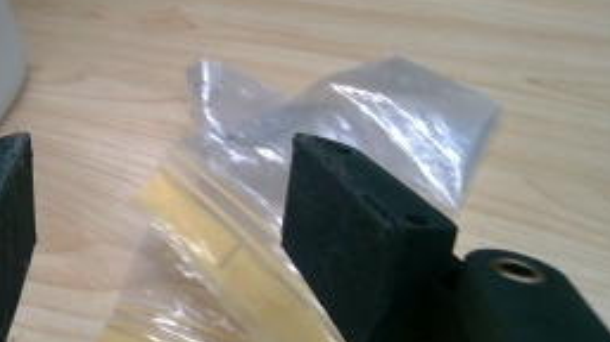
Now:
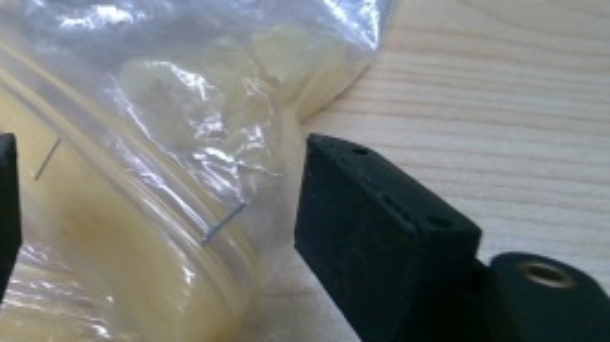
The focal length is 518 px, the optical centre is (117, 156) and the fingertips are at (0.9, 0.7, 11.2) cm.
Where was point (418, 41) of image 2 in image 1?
[489, 205]
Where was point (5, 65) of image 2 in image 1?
[193, 180]
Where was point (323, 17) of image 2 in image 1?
[419, 178]
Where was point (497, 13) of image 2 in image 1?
[551, 194]
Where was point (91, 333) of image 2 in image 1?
out of view
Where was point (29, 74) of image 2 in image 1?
[213, 192]
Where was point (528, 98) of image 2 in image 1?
[568, 263]
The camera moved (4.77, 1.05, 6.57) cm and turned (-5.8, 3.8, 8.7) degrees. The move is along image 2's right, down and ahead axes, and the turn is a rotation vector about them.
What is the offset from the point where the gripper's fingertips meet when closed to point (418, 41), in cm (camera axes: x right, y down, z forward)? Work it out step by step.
Match in image 1: (489, 205)
Lens distortion: small
Corrected for the turn = (489, 205) rotated by (5.8, -3.8, -8.7) degrees = (439, 100)
Parallax in y = 100 - 41 = 59 px
Pixels from centre = 100 - 156 = -56 px
Depth = (focal length * move down - pixels from centre * move ahead) / parallax = (518 * 1.05 - (-56) * 6.57) / 59 = (543.9 - (-367.92)) / 59 = 911.82 / 59 = 15.5 cm
Right of the camera = (x - centre x) * depth / focal length = (418 - 117) * 15.5 / 518 = 9.0 cm
Down from the camera = (y - centre y) * depth / focal length = (41 - 156) * 15.5 / 518 = -3.4 cm
Offset = (right, down, depth) - fingertips = (9.0, -3.4, 15.5) - (0.9, 0.7, 11.2) = (8.1, -4.1, 4.3) cm
Would the fingertips close on that exact spot? no
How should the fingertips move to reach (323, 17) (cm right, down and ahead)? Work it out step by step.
Match in image 1: (419, 178)
Lens distortion: small
Corrected for the turn = (419, 178) rotated by (5.8, -3.8, -8.7) degrees = (372, 84)
Parallax in y = 84 - 17 = 67 px
Pixels from centre = 84 - 156 = -72 px
Depth = (focal length * move down - pixels from centre * move ahead) / parallax = (518 * 1.05 - (-72) * 6.57) / 67 = (543.9 - (-473.04)) / 67 = 1016.94 / 67 = 15.2 cm
Right of the camera = (x - centre x) * depth / focal length = (323 - 117) * 15.2 / 518 = 6.0 cm
Down from the camera = (y - centre y) * depth / focal length = (17 - 156) * 15.2 / 518 = -4.1 cm
Offset = (right, down, depth) - fingertips = (6.0, -4.1, 15.2) - (0.9, 0.7, 11.2) = (5.1, -4.8, 4.0) cm
Would the fingertips close on that exact spot? no
